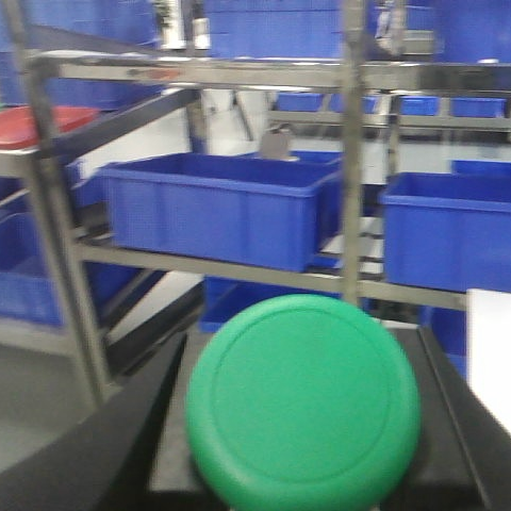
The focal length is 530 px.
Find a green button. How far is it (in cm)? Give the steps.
Position in the image: (305, 399)
Opposite edges: (186, 402), (421, 402)
Apparent size = 421 − 186 = 235 px
Actual size ≈ 3.6 cm
Depth = focal length × actual size ÷ apparent size = 530 × 3.6 ÷ 235 = 8.1 cm
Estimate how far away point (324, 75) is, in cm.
85.9
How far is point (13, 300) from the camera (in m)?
1.42
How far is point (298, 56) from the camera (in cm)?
128.5
